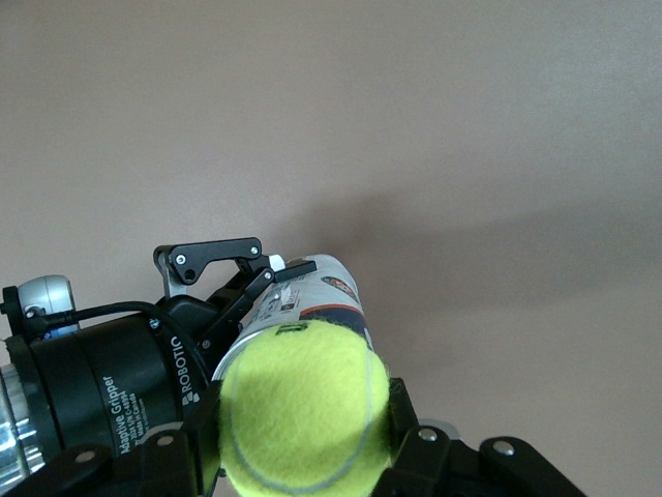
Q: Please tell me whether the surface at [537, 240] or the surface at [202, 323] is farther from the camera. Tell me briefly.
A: The surface at [537, 240] is more distant.
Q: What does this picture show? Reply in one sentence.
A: A tennis ball is held in the foreground by black gripper fingers, with a black Robotiq adaptive gripper gripping a printed can behind it, against a plain greyish-beige surface.
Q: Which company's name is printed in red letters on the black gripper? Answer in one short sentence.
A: The lettering is white, not red, and it reads Robotiq.
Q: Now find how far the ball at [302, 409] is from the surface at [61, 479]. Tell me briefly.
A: approx 6 centimetres
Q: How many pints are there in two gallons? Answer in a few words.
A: 16 pints
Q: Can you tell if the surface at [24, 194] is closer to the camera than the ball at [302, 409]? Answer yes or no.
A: no
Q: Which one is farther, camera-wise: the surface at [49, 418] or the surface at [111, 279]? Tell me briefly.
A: My answer is the surface at [111, 279].
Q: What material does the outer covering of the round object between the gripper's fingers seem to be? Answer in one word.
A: Felt
